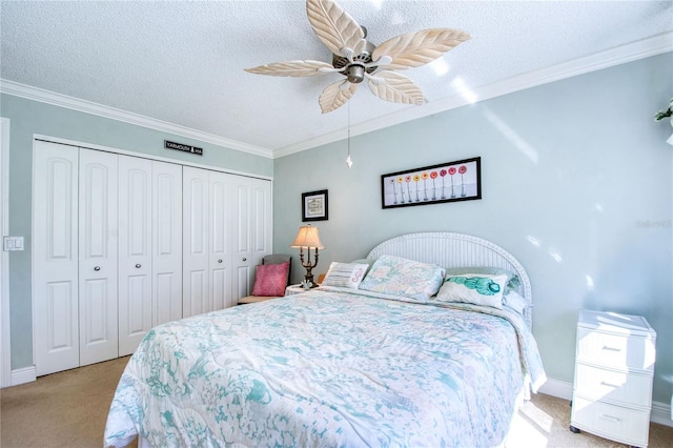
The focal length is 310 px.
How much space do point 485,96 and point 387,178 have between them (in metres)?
1.14

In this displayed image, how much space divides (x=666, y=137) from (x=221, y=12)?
282 centimetres

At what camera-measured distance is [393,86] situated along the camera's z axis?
2.04 meters

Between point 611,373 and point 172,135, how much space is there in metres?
4.29

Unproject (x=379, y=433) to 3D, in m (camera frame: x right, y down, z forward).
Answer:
(0.11, 0.57, 0.83)

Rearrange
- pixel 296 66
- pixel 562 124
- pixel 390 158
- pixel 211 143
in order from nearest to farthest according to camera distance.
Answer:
1. pixel 296 66
2. pixel 562 124
3. pixel 390 158
4. pixel 211 143

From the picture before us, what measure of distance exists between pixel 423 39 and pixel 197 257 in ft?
10.9

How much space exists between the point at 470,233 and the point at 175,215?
314cm

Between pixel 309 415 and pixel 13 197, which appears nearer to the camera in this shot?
pixel 309 415

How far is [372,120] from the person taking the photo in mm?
3344

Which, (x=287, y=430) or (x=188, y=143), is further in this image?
(x=188, y=143)

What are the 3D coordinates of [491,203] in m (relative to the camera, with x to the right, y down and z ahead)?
(1.32, -0.17, 2.61)

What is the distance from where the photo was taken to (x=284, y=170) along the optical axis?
14.5ft

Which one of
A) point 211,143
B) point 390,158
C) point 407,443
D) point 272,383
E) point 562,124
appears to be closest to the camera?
point 407,443

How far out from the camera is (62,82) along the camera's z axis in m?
2.50

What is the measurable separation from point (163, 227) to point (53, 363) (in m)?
1.51

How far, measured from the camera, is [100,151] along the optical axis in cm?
303

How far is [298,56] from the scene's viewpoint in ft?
7.00

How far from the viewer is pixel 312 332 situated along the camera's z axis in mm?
1670

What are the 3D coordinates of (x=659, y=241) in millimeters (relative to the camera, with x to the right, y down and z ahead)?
(2051, 110, 1948)

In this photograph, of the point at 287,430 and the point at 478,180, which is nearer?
the point at 287,430

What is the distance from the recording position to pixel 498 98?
257 centimetres

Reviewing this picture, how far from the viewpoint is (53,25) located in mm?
1824
